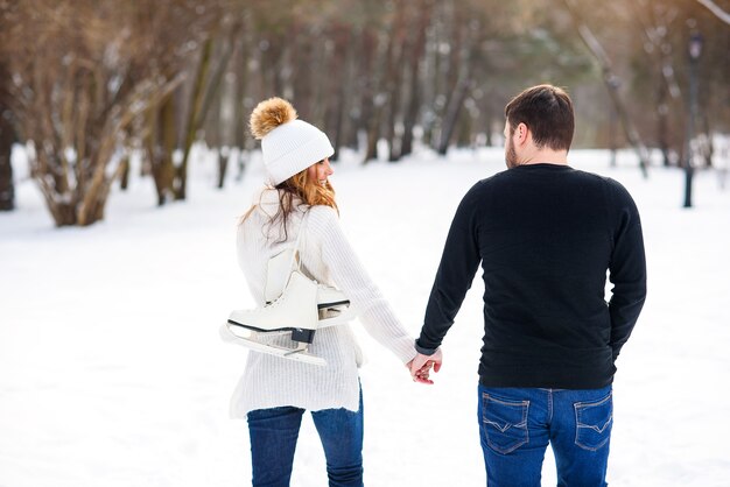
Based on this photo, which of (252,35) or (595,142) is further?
(595,142)

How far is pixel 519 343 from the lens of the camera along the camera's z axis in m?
2.33

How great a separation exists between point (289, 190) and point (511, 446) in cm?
109

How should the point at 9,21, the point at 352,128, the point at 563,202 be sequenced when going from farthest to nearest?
the point at 352,128 → the point at 9,21 → the point at 563,202

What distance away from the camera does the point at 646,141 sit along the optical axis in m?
41.9

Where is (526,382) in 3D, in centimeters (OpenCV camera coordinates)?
(47, 41, 231)

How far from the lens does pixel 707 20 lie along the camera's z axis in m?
26.7

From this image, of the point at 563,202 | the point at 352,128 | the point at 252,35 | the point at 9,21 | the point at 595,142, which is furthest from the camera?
the point at 595,142

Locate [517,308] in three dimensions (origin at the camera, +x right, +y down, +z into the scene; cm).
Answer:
(45, 19, 233)

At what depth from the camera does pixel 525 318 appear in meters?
2.33

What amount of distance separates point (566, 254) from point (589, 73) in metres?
31.8

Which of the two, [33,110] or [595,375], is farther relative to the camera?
[33,110]

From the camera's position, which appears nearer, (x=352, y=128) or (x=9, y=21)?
(x=9, y=21)

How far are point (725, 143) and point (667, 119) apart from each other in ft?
20.3

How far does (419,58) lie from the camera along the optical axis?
28.4 m

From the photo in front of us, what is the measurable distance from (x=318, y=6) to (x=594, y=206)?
853 inches

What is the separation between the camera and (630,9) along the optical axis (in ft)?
92.2

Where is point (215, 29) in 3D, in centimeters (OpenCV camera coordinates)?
(-344, -492, 1816)

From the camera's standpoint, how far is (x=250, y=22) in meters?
23.5

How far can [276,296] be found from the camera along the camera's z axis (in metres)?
2.65

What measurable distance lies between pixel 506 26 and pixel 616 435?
1007 inches

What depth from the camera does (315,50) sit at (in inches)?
1435

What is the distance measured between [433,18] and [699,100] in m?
10.2
